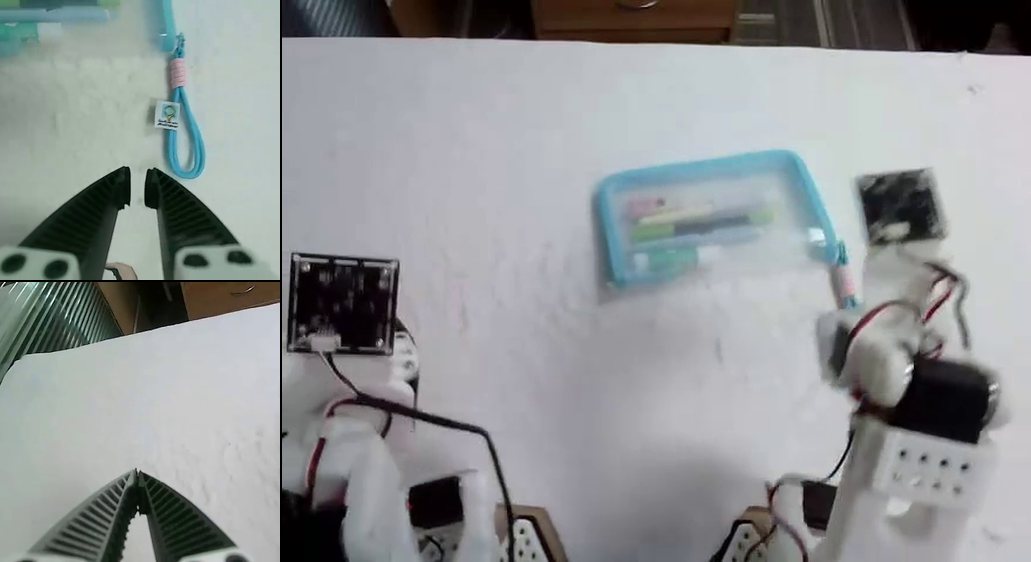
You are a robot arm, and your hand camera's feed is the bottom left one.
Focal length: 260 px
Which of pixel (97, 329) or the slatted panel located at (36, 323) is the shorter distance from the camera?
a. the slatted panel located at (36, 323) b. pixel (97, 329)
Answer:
a. the slatted panel located at (36, 323)
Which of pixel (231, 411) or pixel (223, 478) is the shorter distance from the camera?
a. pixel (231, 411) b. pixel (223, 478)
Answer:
b. pixel (223, 478)
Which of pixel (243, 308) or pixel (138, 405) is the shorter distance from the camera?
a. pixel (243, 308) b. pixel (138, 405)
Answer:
b. pixel (138, 405)
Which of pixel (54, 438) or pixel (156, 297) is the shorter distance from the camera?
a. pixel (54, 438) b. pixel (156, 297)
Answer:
a. pixel (54, 438)
